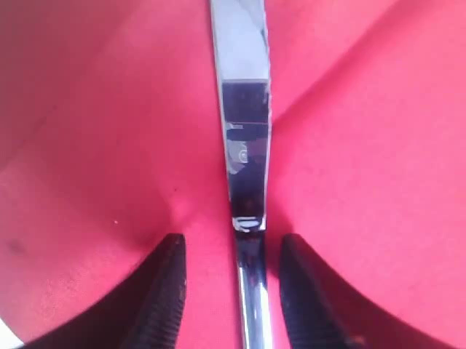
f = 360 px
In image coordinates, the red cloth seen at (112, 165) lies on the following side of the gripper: left.
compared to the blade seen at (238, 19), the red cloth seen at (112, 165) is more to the left in this shot.
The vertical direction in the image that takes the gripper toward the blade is up.
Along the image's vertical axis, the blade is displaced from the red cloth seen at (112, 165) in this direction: up.
